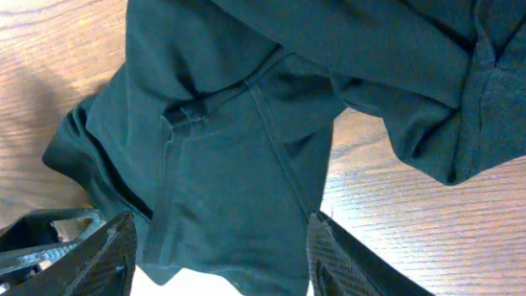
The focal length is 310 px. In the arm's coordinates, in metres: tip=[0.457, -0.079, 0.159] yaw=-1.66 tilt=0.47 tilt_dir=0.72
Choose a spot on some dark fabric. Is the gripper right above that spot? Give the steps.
Dark fabric: at (278, 37)
Going straight down, the gripper lands at: (292, 147)
Error right in the image ≈ -0.010 m
Error up in the image ≈ 0.081 m
Image right, in the arm's axes = (cos(yaw), sin(yaw)) = (cos(-1.66), sin(-1.66)) = (-0.089, -0.996)
Image up, in the arm's axes = (-sin(yaw), cos(yaw)) = (0.996, -0.089)
Move = error right × image right + error up × image up = -0.010 × (-0.089, -0.996) + 0.081 × (0.996, -0.089) = (0.082, 0.003) m
Target = tip + move = (0.457, -0.079) + (0.082, 0.003) = (0.539, -0.076) m
Distance to move = √(0.082² + 0.003²) = 0.082 m
Lined up (within 0.02 m)? 0.082 ≥ 0.02, so no
